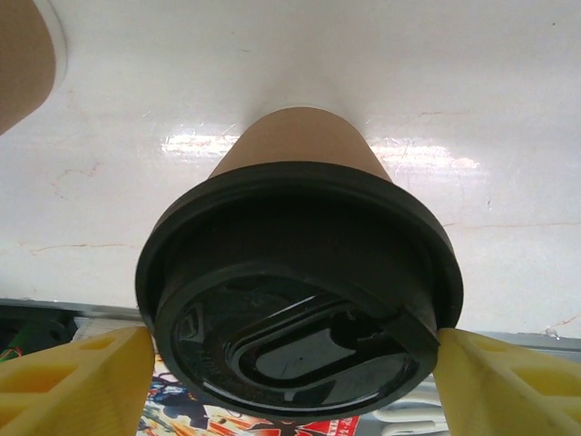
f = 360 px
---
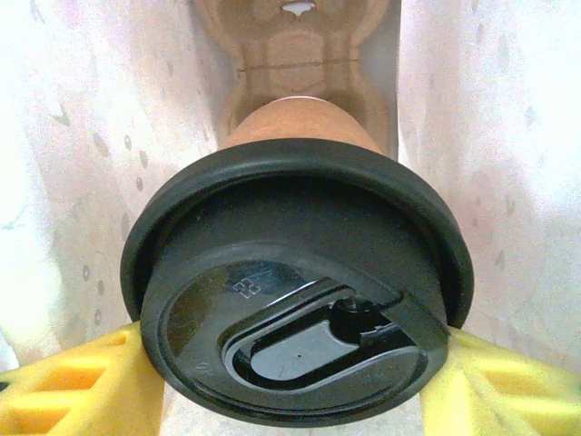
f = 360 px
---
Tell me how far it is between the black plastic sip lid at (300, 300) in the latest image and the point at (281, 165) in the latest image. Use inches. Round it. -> About 1 inch, straight-line.
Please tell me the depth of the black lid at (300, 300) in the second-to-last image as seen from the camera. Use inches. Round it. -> The black lid at (300, 300) in the second-to-last image sits about 3 inches away.
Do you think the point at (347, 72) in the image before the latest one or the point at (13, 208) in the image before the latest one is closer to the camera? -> Closer: the point at (347, 72) in the image before the latest one
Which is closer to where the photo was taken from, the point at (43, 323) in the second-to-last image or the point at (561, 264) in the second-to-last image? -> The point at (561, 264) in the second-to-last image.
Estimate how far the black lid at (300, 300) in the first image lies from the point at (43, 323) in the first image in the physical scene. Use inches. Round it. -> The distance is about 10 inches.
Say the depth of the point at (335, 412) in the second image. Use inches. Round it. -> Close to 4 inches.
